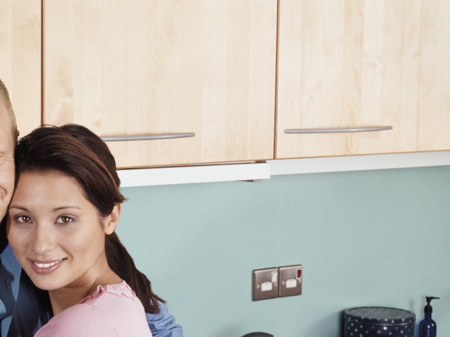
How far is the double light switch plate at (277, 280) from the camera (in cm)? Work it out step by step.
Edges: (252, 285), (302, 279)
Actual size ≈ 15.9 cm
Apparent size = √((302 - 252)² + (285 - 279)²) = 50 px
Focal length ≈ 760 px
Distance = focal length × actual size / apparent size = 760 × 15.9 / 50 = 241.7 cm
